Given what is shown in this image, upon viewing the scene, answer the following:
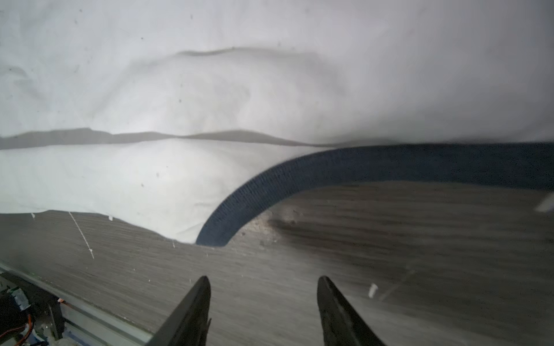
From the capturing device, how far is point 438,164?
0.082 m

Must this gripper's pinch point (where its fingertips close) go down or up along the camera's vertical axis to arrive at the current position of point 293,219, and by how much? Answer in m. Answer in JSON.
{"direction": "up", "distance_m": 0.025}

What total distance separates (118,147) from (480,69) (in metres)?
0.188

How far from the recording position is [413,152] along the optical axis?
0.084 m

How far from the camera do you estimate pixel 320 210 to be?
107 millimetres

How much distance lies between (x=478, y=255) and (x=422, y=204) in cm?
2.9

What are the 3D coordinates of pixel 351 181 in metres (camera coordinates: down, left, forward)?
(0.003, -0.041, 0.095)

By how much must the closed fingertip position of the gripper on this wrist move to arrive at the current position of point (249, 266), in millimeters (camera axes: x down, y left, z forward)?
(10, 12, 41)

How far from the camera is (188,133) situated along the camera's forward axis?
10.7cm

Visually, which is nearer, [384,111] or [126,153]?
[384,111]

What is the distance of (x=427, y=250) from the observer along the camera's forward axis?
91mm

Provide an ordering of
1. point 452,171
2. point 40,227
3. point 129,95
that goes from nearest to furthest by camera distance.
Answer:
1. point 452,171
2. point 129,95
3. point 40,227

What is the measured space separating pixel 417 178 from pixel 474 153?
2.0 centimetres

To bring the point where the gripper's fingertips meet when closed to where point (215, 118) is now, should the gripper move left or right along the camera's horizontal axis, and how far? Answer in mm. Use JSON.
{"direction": "left", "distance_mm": 26}

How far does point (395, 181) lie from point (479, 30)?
0.058m

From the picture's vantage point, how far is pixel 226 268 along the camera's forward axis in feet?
0.470

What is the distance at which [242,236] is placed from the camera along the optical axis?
0.132 m

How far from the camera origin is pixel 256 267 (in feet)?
0.436

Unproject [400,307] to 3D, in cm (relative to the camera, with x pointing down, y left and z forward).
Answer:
(6.5, -7.0, 10.1)

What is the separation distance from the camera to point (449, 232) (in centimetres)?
8.7

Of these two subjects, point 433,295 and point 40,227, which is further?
point 40,227

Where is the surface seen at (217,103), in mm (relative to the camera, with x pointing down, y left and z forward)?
(-33, 25, 98)

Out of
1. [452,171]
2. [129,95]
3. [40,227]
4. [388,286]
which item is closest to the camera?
[452,171]

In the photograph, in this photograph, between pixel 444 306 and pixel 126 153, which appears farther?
pixel 126 153

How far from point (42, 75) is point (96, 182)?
11.0 cm

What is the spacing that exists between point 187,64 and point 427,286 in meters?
0.160

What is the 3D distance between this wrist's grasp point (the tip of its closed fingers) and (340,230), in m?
0.047
